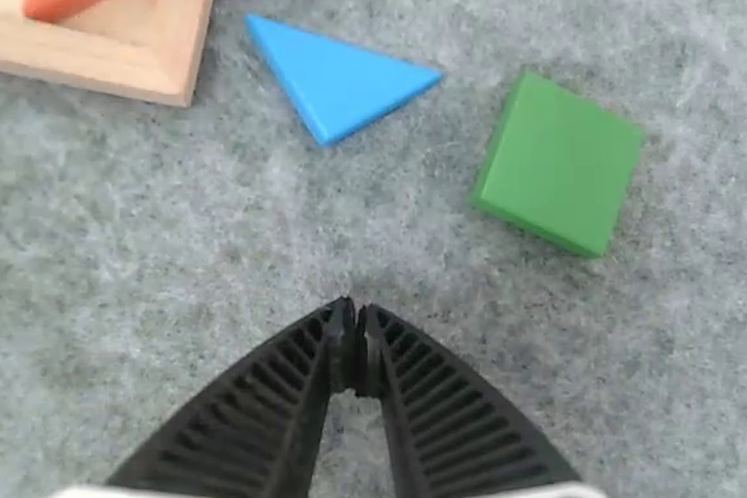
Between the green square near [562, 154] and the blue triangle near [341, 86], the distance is 2 in.
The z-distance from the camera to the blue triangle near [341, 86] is 5 in.
